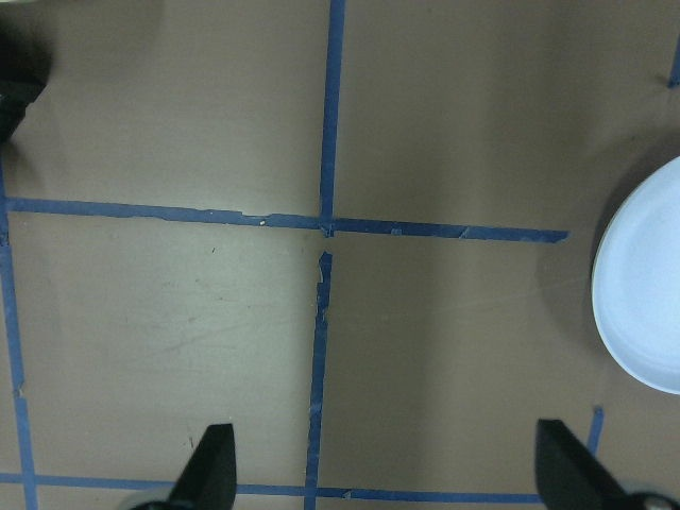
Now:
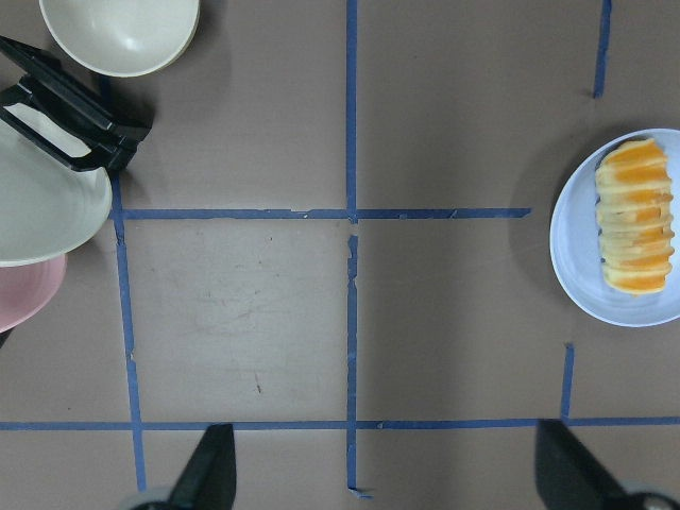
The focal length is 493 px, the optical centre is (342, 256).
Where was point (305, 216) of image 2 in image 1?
[262, 222]
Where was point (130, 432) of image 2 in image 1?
[20, 487]
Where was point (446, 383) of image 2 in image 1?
[436, 447]
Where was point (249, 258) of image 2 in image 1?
[182, 274]
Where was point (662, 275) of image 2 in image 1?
out of view
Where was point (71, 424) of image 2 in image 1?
out of view
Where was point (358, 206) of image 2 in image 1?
[336, 214]
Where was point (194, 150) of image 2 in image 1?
[108, 120]
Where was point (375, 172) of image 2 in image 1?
[362, 169]
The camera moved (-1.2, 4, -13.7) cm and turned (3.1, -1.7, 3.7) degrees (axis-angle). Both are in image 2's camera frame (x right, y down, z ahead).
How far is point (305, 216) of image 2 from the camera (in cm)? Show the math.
Match in image 1: (262, 222)
Lens distortion: small
Corrected for the turn = (262, 222) rotated by (-3.1, 1.7, -3.7) degrees = (276, 254)
Parallax in y = 254 - 216 = 38 px
Pixels from centre = 254 - 256 = -2 px
Depth = (focal length × move down - pixels from centre × move ahead) / parallax = (493 × 4 - (-2) × (-13.7)) / 38 = (1972 - 27.4) / 38 = 1944.6 / 38 = 51.2 cm
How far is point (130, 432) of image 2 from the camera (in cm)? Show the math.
Match in image 1: (20, 487)
Lens distortion: small
Corrected for the turn = (20, 487) rotated by (-3.1, 1.7, -3.7) degrees = (48, 536)
Parallax in y = 536 - 432 = 104 px
Pixels from centre = 536 - 256 = 280 px
Depth = (focal length × move down - pixels from centre × move ahead) / parallax = (493 × 4 - 280 × (-13.7)) / 104 = (1972 - (-3836)) / 104 = 5808 / 104 = 55.8 cm
